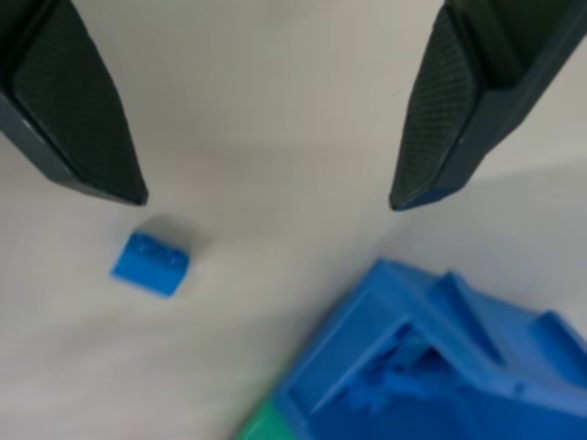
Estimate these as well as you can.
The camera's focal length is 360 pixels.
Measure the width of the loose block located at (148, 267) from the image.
32 millimeters

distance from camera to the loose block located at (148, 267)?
177 millimeters

